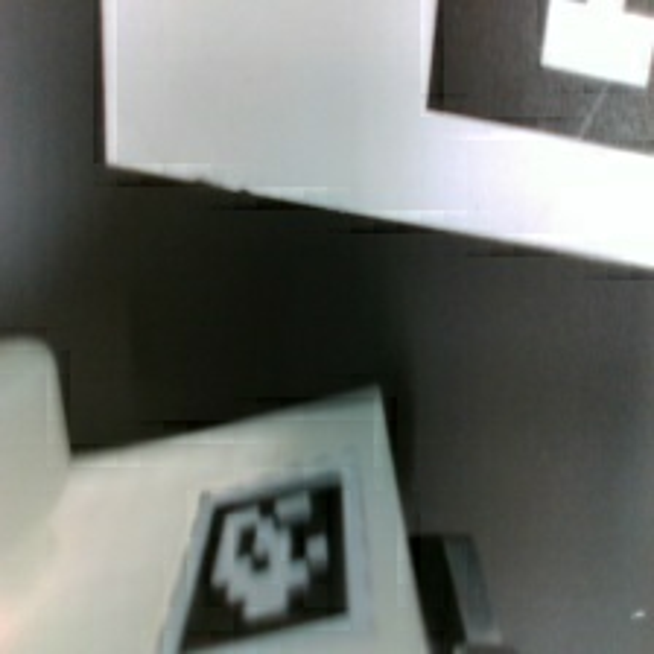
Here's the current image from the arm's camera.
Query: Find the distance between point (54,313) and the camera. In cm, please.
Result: 8.4 cm.
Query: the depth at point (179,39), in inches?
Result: 3.0 in.
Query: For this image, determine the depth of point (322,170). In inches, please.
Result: 3.1 in.
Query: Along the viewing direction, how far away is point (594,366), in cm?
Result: 8.8 cm.
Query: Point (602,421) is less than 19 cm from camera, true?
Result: Yes.
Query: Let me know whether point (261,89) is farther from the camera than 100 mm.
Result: No.
